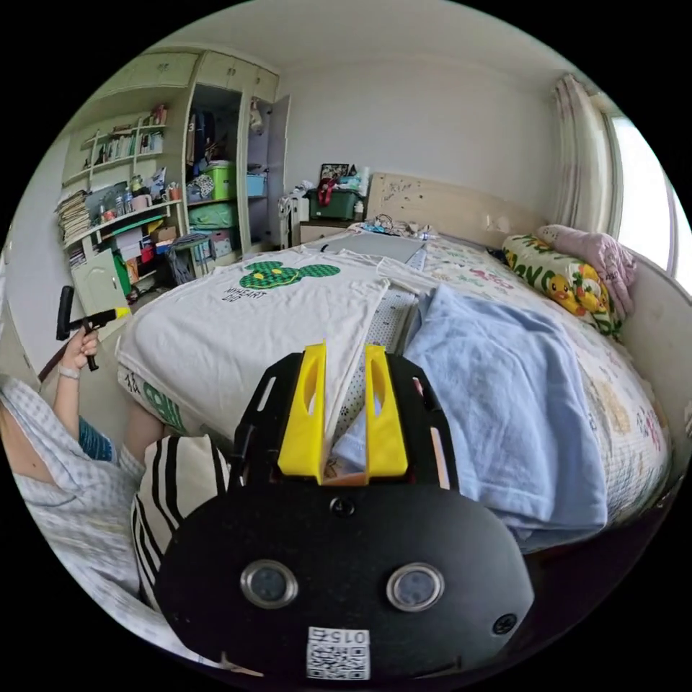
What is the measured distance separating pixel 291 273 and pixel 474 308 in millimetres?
536

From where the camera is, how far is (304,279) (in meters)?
0.580

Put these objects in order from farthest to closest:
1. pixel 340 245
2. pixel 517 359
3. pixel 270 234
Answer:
pixel 270 234
pixel 340 245
pixel 517 359

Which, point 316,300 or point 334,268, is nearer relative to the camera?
point 316,300

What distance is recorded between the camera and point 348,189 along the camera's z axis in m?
2.096

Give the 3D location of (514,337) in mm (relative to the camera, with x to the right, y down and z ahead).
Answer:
(304, -21, 292)

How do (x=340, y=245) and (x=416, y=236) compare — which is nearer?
(x=340, y=245)

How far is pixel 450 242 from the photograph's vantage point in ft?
6.616

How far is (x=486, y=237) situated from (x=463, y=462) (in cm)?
294.9

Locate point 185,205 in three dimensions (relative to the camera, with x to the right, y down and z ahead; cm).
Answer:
(-189.0, -169.6, 159.6)

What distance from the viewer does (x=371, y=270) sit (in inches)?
26.55

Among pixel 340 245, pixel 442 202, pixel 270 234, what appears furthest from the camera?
pixel 270 234

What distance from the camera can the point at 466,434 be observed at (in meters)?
0.194

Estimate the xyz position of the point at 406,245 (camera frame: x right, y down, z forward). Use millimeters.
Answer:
(448, -764, 1354)

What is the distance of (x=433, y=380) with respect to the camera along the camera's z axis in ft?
0.836

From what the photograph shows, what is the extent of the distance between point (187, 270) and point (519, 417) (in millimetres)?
2806

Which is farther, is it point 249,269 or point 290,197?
point 290,197

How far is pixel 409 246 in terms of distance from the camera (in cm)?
130.6

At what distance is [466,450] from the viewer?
0.182m

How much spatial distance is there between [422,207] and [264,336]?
9.134ft

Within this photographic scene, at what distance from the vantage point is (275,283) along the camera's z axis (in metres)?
0.541

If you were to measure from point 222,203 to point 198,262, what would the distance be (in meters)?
0.936

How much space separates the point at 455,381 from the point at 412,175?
2.929m
